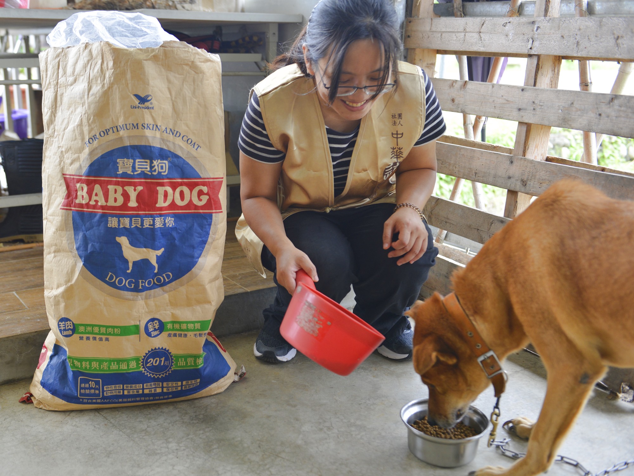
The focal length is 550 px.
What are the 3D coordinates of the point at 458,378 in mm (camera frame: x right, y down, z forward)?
(367, 366, 1419)

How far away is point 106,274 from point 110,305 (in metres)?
0.10

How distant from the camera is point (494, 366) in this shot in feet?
4.47

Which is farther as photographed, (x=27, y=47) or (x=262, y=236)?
(x=27, y=47)

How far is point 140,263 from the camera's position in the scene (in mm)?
1654

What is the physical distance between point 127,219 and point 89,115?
32 cm

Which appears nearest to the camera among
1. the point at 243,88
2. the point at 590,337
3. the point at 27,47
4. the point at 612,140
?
the point at 590,337

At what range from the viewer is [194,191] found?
66.2 inches

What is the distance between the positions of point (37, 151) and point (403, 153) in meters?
2.09

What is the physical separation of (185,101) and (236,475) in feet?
3.54

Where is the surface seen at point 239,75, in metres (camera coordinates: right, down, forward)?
(-0.44, -0.92, 3.11)

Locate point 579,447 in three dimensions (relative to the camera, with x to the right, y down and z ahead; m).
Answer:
(0.77, 0.62, 1.60)

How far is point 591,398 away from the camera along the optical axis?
1.85 metres

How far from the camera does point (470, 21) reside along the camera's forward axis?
2277mm

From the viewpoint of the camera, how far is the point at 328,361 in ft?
4.73

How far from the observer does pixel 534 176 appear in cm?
210

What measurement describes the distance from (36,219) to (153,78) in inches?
66.9

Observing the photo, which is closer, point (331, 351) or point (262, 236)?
point (331, 351)

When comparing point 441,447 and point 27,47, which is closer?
point 441,447

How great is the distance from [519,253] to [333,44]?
2.44 feet

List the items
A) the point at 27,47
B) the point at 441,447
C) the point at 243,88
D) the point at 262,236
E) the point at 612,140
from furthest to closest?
the point at 612,140 > the point at 27,47 > the point at 243,88 > the point at 262,236 > the point at 441,447

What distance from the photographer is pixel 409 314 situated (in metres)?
1.51

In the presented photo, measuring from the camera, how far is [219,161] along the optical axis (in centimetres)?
172
